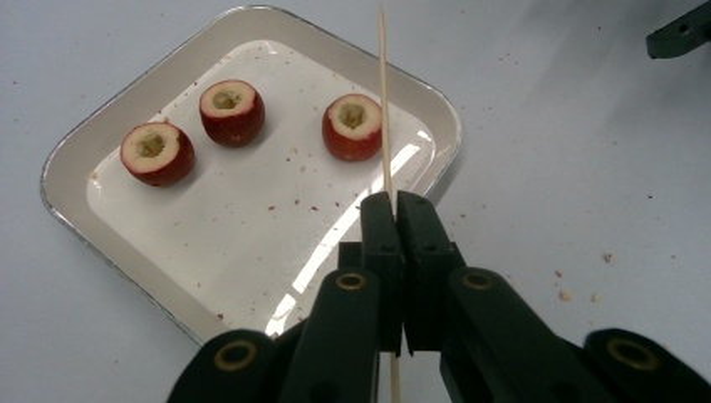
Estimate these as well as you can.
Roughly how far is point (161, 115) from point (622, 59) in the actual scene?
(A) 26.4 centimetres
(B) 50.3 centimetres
(A) 26.4 centimetres
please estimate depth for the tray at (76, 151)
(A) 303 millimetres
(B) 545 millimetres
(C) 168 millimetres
(C) 168 millimetres
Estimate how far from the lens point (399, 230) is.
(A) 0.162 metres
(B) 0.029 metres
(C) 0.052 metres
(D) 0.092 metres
(D) 0.092 metres
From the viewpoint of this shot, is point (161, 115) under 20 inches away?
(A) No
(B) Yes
(B) Yes
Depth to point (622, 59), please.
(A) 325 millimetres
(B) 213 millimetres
(B) 213 millimetres
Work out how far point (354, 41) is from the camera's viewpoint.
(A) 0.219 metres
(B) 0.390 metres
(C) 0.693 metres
(A) 0.219 metres
